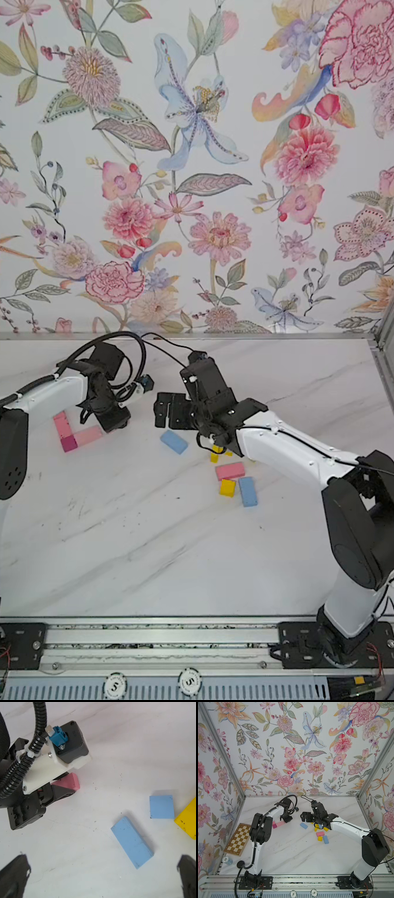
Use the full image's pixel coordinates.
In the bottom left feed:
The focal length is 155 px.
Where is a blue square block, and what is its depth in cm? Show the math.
Position in the image: (161, 806)
Opposite edges: (150, 808), (173, 807)
Span in pixels = sqrt((173 - 150)**2 + (808 - 807)**2) = 23 px
Actual span ~ 3.0 cm
Depth = focal length * actual span / span in pixels = 155 * 3.0 / 23 = 20.2 cm
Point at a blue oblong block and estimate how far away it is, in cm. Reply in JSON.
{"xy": [131, 841], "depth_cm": 21.5}
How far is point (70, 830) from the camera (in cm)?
27.2
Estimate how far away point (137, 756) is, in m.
0.262
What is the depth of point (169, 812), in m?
0.207
